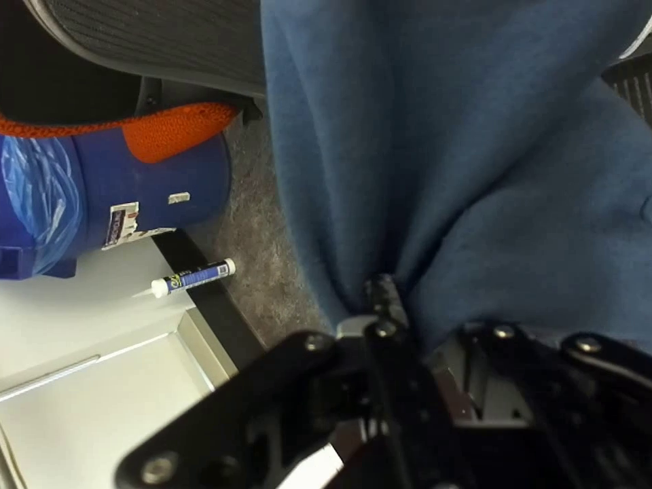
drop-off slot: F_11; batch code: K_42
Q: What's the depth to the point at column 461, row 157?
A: ~14.7 centimeters
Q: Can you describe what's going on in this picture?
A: A black mechanical gripper at the bottom of the view is pinching a large piece of blue fabric. Off to the left there is a blue bin with a clear plastic liner, a caulk-style tube with a white nozzle, and something bright orange. The view appears turned on its side, with a mottled brownish-grey floor and a pale wall behind.
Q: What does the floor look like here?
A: Mottled brownish-grey
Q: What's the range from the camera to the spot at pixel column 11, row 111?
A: ~66.2 centimeters
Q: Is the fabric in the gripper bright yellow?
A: No, the fabric is blue.
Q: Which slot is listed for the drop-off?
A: F_11
